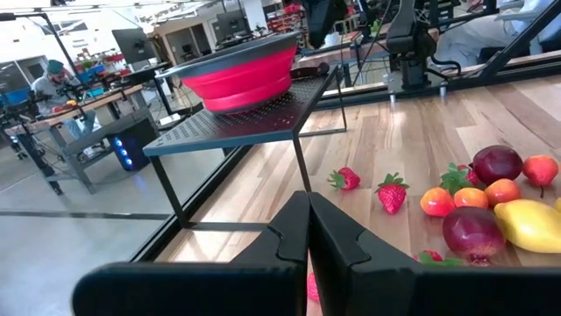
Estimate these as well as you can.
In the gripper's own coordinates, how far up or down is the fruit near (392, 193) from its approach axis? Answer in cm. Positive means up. -10.3
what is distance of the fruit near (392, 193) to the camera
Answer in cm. 35.1
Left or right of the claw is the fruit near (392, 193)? right
